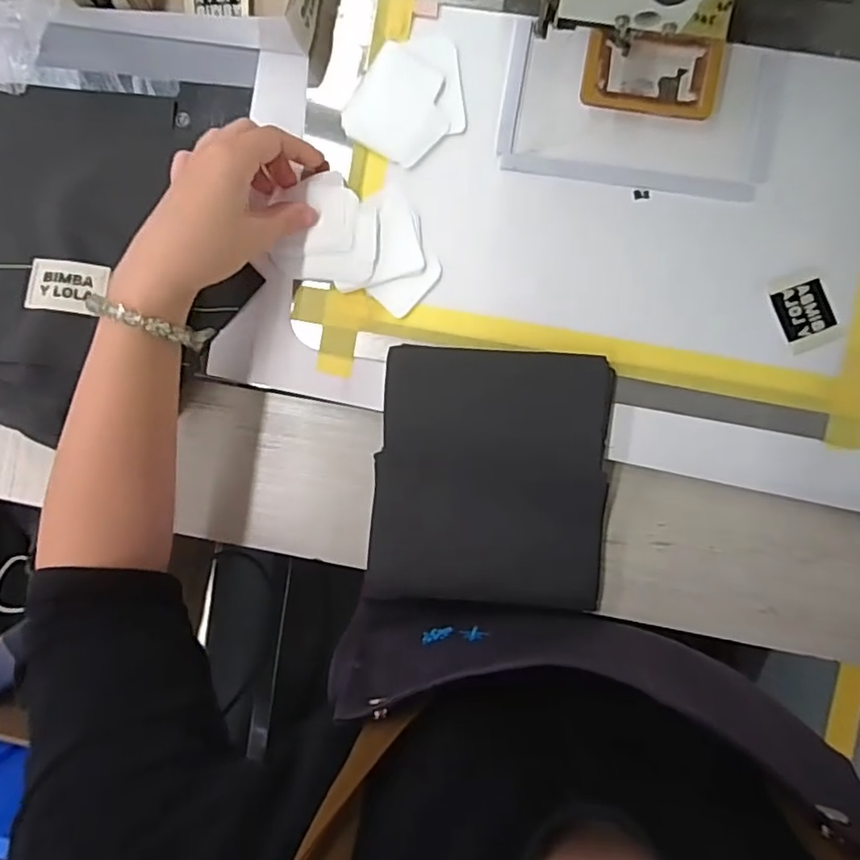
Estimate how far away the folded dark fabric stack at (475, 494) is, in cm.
39.2
